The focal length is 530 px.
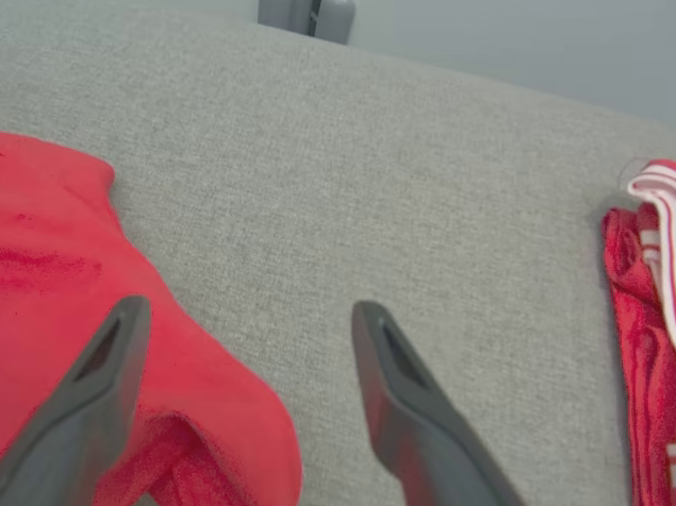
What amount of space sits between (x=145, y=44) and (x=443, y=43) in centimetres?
40.1

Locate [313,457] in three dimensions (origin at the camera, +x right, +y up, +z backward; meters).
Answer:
(-0.009, -0.073, -0.183)

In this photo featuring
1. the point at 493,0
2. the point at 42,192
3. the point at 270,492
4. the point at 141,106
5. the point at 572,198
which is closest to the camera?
the point at 270,492

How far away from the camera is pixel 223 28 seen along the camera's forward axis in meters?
0.338

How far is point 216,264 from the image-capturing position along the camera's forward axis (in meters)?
0.219

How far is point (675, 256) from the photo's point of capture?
0.806ft

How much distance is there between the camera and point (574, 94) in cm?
63.2

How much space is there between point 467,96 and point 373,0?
0.313 metres

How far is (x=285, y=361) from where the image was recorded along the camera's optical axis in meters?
0.201

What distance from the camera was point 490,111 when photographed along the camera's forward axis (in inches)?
13.03

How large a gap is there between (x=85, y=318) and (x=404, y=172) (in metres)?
0.176

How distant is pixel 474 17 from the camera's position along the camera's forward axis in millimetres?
587

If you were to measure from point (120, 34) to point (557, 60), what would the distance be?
0.476 meters

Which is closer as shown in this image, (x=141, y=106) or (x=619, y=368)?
(x=619, y=368)

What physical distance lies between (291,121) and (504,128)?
0.125 meters

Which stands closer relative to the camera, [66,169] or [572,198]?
[66,169]

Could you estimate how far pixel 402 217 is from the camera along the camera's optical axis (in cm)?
25.7

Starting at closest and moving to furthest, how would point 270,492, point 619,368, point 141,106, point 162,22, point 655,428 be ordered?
point 270,492
point 655,428
point 619,368
point 141,106
point 162,22

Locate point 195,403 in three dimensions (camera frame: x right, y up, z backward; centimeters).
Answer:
(-3.9, -4.2, -13.8)

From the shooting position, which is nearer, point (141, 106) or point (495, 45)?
point (141, 106)

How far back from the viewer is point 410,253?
0.804 feet

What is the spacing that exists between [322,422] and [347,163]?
0.445 ft

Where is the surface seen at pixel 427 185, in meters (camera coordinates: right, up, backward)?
(0.043, 0.034, -0.274)
